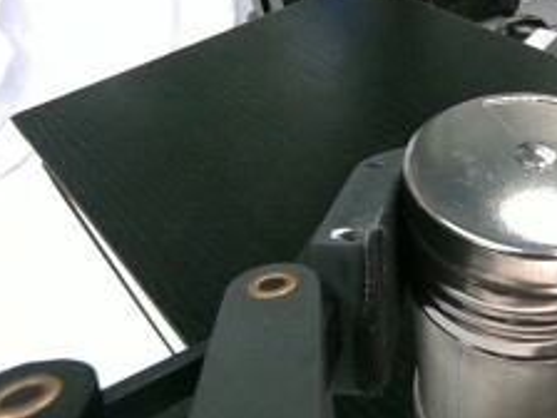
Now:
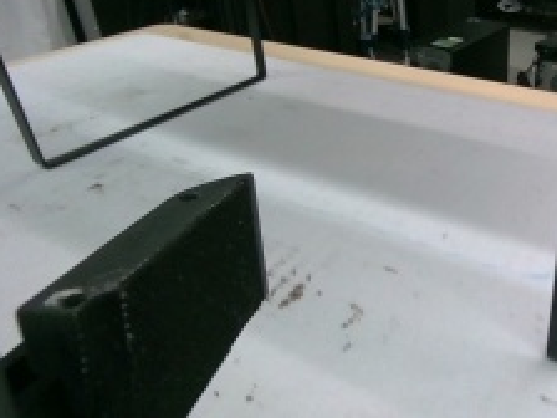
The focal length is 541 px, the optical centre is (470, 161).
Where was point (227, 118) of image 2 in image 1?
hidden
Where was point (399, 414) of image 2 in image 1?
out of view
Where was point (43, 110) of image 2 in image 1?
hidden
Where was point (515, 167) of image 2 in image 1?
out of view
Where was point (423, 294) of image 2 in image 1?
out of view
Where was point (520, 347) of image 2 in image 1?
out of view
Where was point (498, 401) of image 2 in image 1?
out of view
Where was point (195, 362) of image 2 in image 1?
on the gripper
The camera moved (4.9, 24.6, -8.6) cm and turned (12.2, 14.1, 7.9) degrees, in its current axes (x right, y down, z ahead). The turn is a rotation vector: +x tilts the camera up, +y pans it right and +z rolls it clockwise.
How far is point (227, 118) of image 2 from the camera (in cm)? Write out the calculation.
Match in image 1: hidden, so can't triangulate
Estimated depth ~ 43.2 cm
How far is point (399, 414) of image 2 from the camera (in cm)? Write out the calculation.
Match in image 1: out of view, so can't triangulate
Estimated depth ~ 20.4 cm
